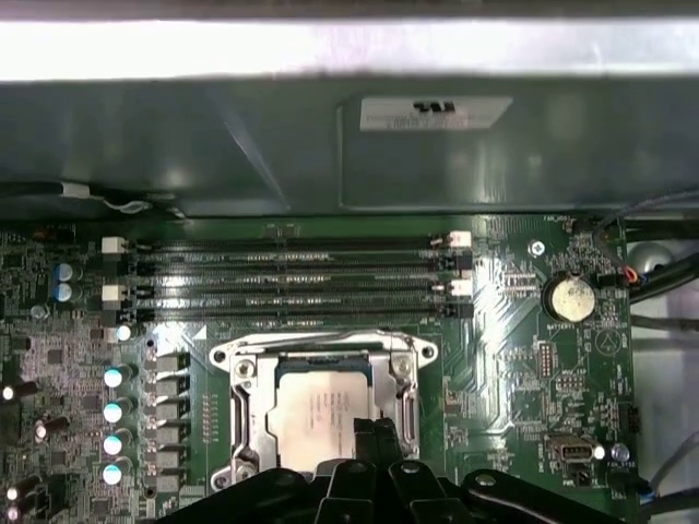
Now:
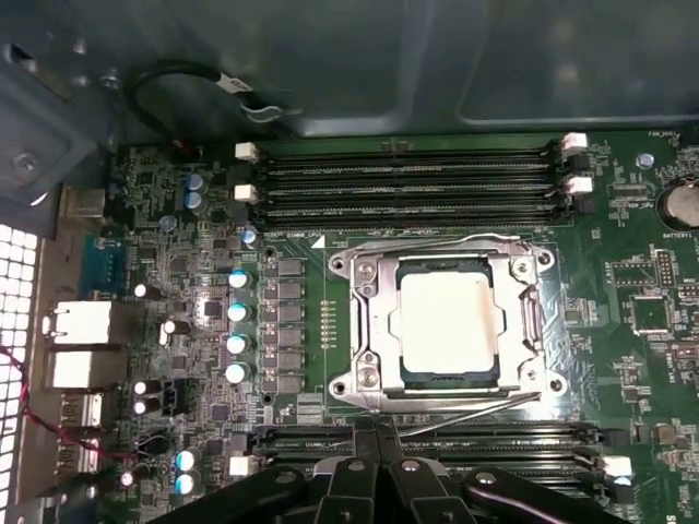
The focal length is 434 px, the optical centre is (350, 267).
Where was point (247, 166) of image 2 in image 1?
[114, 263]
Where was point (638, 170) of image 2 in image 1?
[529, 258]
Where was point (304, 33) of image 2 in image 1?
[136, 167]
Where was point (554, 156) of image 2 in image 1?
[440, 251]
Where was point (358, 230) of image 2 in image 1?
[242, 321]
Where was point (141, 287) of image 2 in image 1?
[9, 390]
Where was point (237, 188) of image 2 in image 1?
[104, 289]
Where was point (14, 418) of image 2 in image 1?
out of view
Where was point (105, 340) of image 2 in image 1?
out of view
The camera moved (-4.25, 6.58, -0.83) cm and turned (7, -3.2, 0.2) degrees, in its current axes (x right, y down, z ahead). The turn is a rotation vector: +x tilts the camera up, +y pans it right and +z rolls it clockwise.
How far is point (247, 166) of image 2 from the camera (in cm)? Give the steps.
In image 1: (114, 263)
Lens distortion: small
With the camera's turn undone = (114, 263) rotated by (-7, 3.2, -0.2) degrees = (143, 316)
Shift in y = 316 - 166 = 150 px
Pixels from centre = 316 - 267 = 49 px
Depth = (focal length × move down - pixels from centre × move ahead) / shift = (434 × 6.58 - 49 × (-0.83)) / 150 = (2855.72 - (-40.67)) / 150 = 2896.39 / 150 = 19.3 cm
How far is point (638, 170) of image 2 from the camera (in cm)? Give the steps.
In image 1: (529, 258)
Lens distortion: small
With the camera's turn undone = (529, 258) rotated by (-7, 3.2, -0.2) degrees = (559, 311)
Shift in y = 311 - 170 = 141 px
Pixels from centre = 311 - 267 = 44 px
Depth = (focal length × move down - pixels from centre × move ahead) / shift = (434 × 6.58 - 44 × (-0.83)) / 141 = (2855.72 - (-36.52)) / 141 = 2892.24 / 141 = 20.5 cm
